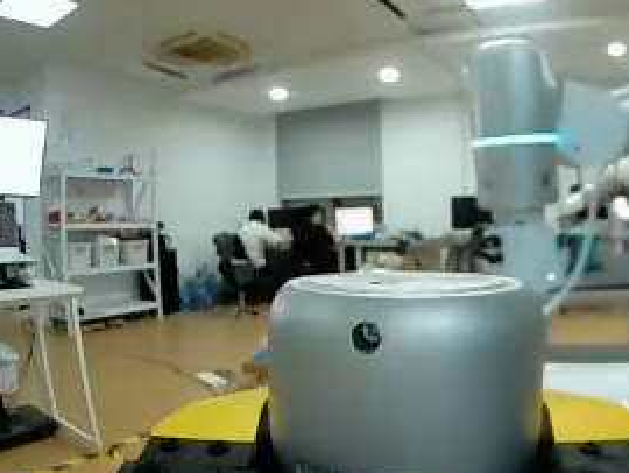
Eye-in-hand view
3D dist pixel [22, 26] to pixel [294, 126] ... 344 centimeters
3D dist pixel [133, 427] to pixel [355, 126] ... 423 centimeters
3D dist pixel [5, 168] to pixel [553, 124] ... 225 centimeters
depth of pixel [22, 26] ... 342 centimeters
